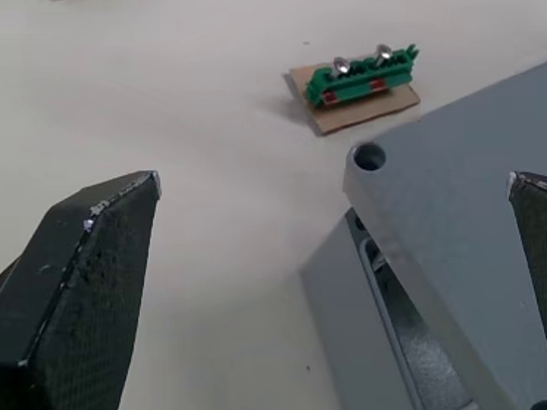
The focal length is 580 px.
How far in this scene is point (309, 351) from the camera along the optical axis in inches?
6.99

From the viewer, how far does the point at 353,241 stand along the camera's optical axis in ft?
0.510

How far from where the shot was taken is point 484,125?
13.6cm

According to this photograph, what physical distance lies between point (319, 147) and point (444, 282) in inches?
3.95

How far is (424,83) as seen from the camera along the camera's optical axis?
242 mm

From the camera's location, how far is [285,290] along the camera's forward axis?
184 mm

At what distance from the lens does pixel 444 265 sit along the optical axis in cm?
12.3

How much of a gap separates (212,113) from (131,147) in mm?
32

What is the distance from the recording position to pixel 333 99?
21.2cm

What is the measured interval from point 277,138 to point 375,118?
44 millimetres

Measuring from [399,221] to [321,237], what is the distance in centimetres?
7.0

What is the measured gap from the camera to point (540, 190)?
0.092m

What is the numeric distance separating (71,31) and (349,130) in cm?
11.0

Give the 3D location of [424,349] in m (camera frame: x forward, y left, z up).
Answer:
(0.144, -0.037, -0.035)

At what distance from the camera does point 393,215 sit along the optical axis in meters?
0.128

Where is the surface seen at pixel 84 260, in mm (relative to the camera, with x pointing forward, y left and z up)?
(70, 22, -6)

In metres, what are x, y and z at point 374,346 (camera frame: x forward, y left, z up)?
(0.158, -0.027, -0.037)
